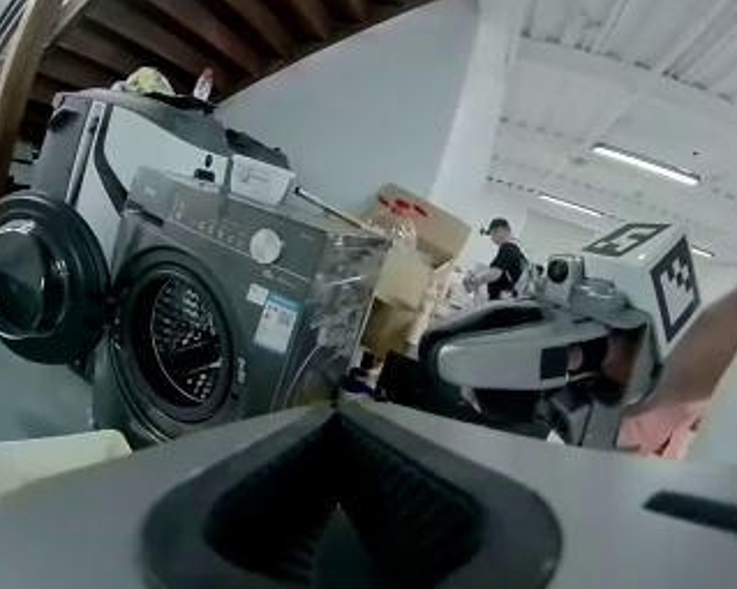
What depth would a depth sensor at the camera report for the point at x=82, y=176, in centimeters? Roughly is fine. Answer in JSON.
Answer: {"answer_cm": 92}
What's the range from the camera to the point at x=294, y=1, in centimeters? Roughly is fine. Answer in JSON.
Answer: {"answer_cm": 145}
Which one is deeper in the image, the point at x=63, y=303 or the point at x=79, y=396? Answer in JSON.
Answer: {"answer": "point at x=79, y=396"}
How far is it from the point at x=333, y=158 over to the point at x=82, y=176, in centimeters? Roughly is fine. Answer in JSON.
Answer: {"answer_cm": 149}
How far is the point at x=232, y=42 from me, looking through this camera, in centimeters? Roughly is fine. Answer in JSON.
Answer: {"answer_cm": 168}
